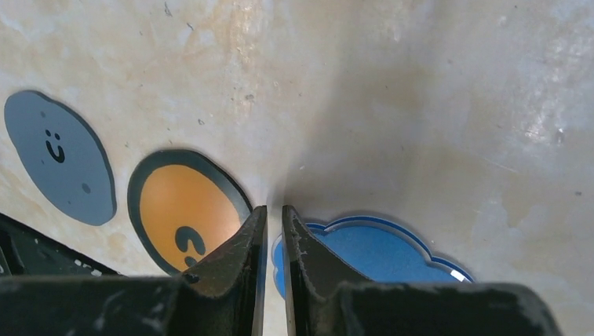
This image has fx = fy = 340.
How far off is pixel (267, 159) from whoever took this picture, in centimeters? Looks like 14.3 centimeters.
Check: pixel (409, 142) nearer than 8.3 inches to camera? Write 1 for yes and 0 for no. 1
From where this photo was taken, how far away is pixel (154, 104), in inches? 6.0 inches.
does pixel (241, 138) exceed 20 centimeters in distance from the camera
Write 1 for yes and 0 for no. 0
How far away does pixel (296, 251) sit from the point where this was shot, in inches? The depth is 3.7 inches.
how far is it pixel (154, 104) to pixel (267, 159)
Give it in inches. Best guess: 2.4 inches.
